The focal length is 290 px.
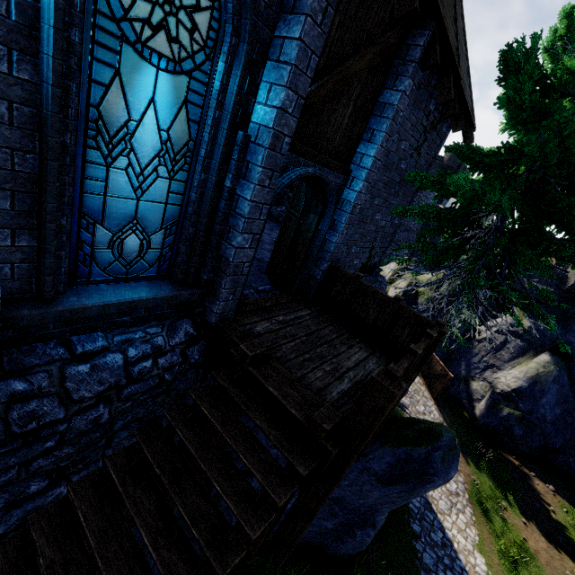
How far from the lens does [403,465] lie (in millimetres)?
6816

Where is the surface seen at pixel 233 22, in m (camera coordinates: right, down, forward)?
(-0.59, -2.89, 3.14)

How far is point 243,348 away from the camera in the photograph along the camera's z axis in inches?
165

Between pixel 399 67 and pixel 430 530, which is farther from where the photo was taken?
pixel 430 530

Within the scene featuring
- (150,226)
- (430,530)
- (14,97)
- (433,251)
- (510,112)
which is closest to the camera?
(14,97)

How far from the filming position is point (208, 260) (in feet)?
14.9

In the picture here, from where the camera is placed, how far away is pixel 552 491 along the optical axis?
1588 cm

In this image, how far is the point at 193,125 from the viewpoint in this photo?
3.47 m

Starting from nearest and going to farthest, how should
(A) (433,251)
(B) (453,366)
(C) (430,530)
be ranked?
1. (A) (433,251)
2. (C) (430,530)
3. (B) (453,366)

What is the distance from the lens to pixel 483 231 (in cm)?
746

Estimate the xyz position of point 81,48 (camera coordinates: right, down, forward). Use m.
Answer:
(-1.74, -2.02, 2.43)

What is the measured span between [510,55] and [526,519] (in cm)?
1907

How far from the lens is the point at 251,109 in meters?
3.84

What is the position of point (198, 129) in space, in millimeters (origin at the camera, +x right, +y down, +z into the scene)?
(-1100, -1941, 3539)

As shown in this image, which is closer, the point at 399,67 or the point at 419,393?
the point at 399,67

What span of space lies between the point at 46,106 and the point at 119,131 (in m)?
0.66

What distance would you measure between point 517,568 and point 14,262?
1872cm

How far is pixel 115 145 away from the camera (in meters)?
3.00

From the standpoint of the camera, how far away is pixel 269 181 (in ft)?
13.6

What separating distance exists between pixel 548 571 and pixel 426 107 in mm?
18459

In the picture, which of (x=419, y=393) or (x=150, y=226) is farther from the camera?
(x=419, y=393)

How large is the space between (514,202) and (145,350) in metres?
8.74

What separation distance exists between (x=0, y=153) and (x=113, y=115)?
39.5 inches
